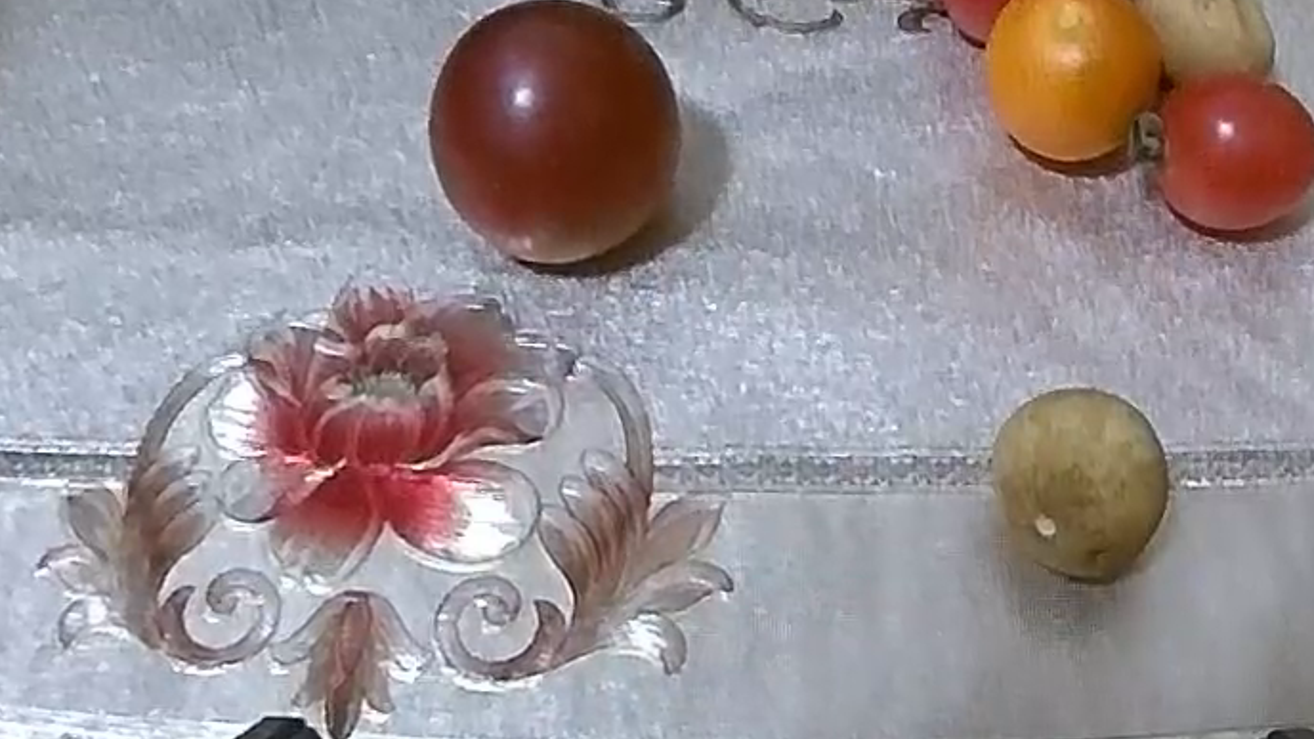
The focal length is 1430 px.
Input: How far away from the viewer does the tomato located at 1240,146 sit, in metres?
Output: Maybe 0.226 m.
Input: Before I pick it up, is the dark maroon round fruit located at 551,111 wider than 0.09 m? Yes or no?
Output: No.
